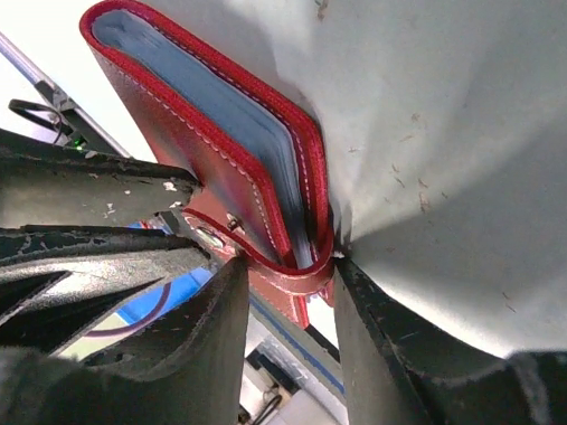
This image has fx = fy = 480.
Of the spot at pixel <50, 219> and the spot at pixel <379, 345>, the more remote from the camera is the spot at pixel <50, 219>.
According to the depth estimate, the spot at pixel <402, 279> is 12.2 cm from the camera.
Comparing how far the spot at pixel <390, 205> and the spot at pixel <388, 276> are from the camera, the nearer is the spot at pixel <390, 205>.
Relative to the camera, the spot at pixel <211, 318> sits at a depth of 9.4 cm.
